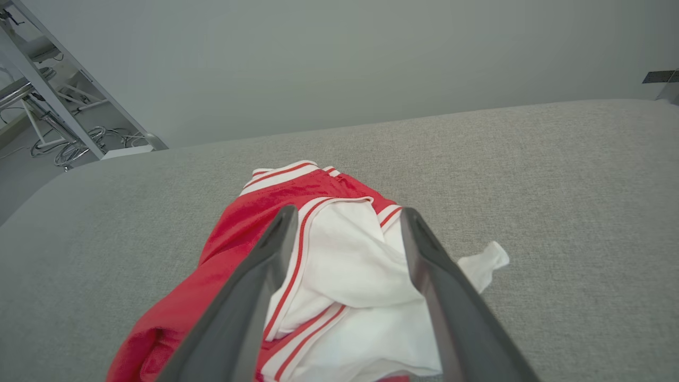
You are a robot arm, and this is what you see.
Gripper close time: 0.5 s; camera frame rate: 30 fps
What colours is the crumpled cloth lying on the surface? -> Red and white
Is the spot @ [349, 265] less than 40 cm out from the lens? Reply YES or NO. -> YES
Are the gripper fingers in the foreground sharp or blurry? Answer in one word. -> Blurry
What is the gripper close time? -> 0.5 s
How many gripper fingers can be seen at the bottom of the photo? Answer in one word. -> Two
